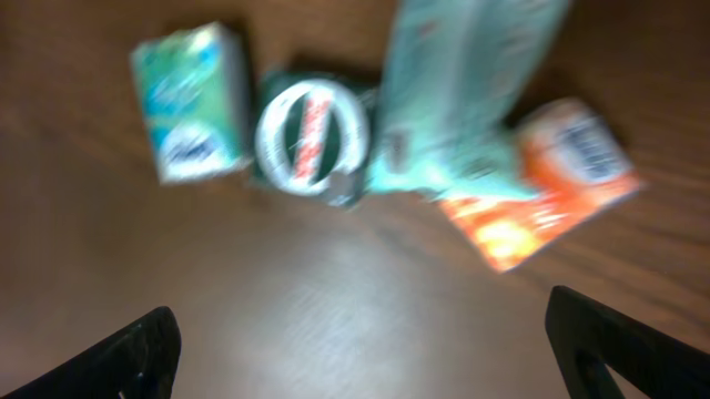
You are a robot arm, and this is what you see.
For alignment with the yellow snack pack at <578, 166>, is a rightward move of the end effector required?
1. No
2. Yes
2
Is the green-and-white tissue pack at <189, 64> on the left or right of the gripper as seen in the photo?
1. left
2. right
1
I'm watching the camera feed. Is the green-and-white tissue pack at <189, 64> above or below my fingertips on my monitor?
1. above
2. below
1
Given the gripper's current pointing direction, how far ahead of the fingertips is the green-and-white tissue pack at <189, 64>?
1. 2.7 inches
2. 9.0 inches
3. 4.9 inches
3
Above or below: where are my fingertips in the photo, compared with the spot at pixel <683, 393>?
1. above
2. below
1
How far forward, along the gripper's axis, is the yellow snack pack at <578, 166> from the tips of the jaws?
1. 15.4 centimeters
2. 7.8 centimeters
2
